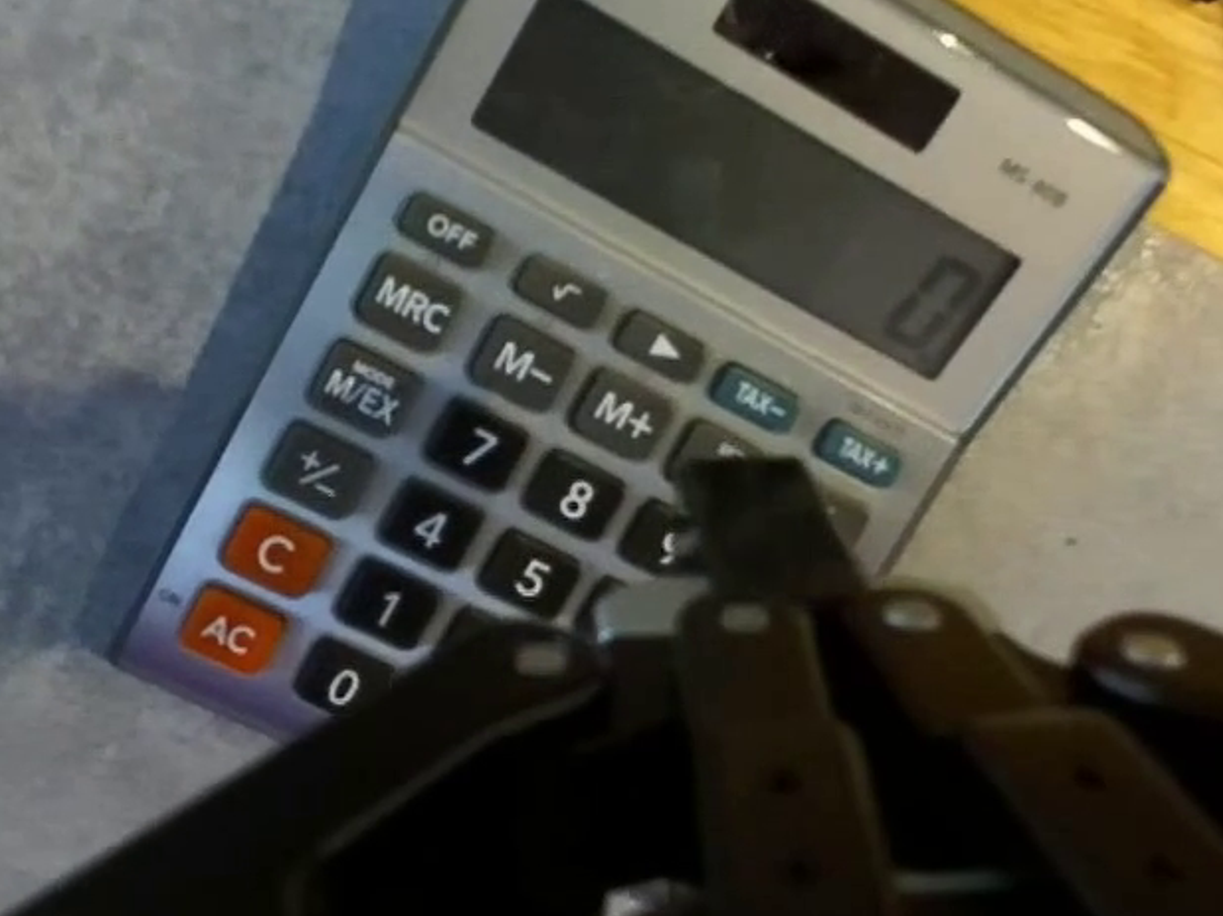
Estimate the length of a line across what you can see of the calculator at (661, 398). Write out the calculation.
Actual size ≈ 10.3 cm
Endpoints: (342, 214), (908, 541)
Size in pixels = sqrt((908 - 342)^2 + (541 - 214)^2) = 654 px
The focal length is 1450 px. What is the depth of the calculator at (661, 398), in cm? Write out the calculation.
Depth = focal length * actual size / size in pixels = 1450 * 10.3 / 654 = 22.8 cm
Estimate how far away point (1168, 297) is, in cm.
24.5
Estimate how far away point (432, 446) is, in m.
0.217
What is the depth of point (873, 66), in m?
0.208
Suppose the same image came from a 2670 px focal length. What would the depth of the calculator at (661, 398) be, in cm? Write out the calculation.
Depth = focal length * actual size / size in pixels = 2670 * 10.3 / 654 = 42.1 cm
